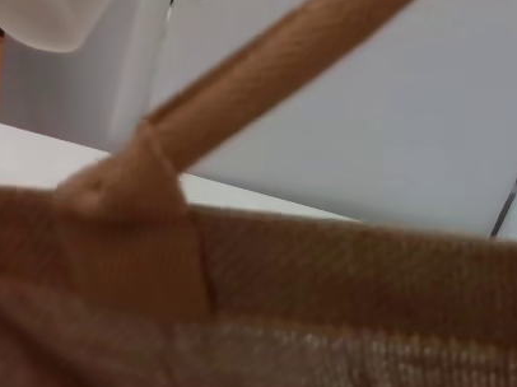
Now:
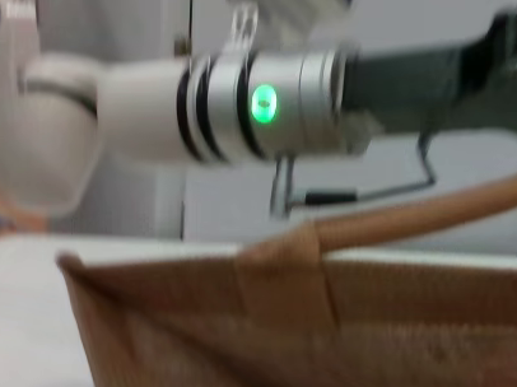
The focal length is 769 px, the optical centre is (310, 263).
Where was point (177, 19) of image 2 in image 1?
out of view
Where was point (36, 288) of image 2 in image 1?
out of view
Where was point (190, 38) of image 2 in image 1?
out of view
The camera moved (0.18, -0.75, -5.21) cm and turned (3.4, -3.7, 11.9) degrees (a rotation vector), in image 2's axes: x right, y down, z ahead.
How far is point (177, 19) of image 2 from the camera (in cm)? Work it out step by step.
In image 1: out of view, so can't triangulate
Depth by eye: about 75.4 cm
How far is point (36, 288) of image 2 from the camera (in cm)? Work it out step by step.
In image 1: out of view, so can't triangulate
Depth by eye: about 65.6 cm
